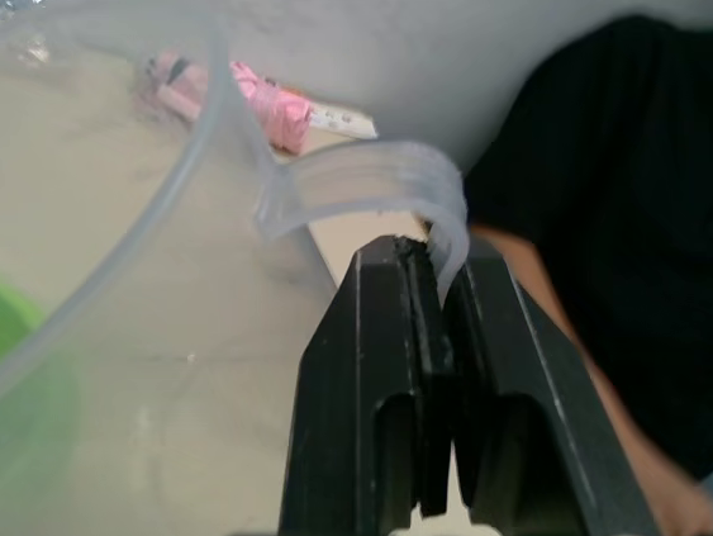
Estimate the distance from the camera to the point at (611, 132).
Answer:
The point at (611, 132) sits 594 mm from the camera.
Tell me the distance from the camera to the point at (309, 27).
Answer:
Looking through the camera, the point at (309, 27) is about 622 mm away.
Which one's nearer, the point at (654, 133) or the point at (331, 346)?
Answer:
Of the two, the point at (654, 133) and the point at (331, 346), the one nearest the camera is the point at (331, 346).
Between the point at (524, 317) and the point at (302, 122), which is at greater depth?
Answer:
Measured from the camera, the farther of the point at (524, 317) and the point at (302, 122) is the point at (302, 122).
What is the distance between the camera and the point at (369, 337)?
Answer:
The z-distance from the camera to the point at (369, 337) is 65 mm.
